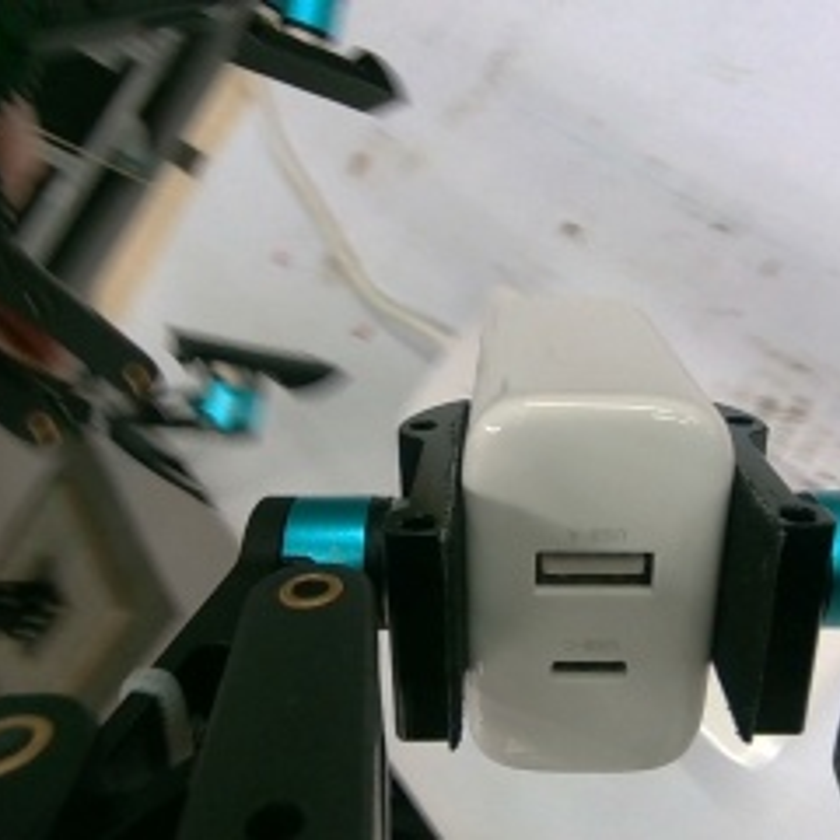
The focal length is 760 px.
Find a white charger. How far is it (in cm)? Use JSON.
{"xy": [596, 463], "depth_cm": 8.2}
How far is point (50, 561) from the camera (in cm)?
195.3
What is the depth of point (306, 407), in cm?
44.9
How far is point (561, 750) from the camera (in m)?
0.09
